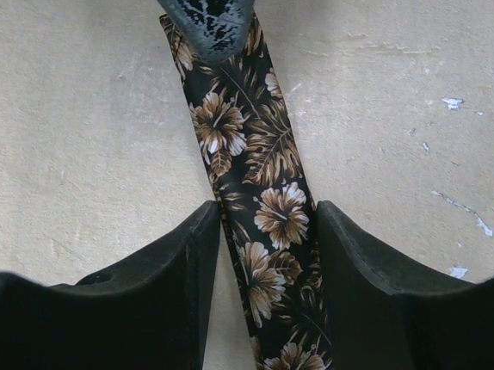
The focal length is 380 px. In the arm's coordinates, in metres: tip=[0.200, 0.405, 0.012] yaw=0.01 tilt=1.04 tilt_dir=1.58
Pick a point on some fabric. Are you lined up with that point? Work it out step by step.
Fabric: pixel (233, 94)
Spot straight below the gripper: (268, 207)
Error right in the image ≈ -0.014 m
Error up in the image ≈ 0.043 m
Image right, in the arm's axes = (cos(yaw), sin(yaw)) = (cos(0.01), sin(0.01)) = (1.000, 0.010)
Image up, in the arm's axes = (-sin(yaw), cos(yaw)) = (-0.010, 1.000)
Move = error right × image right + error up × image up = -0.014 × (1.000, 0.010) + 0.043 × (-0.010, 1.000) = (-0.014, 0.043) m
Goal = tip + move = (0.200, 0.405) + (-0.014, 0.043) = (0.186, 0.448) m
Length of the move = √((-0.014)² + 0.043²) = 0.045 m
Lined up (within 0.02 m)? 0.045 ≥ 0.02, so no
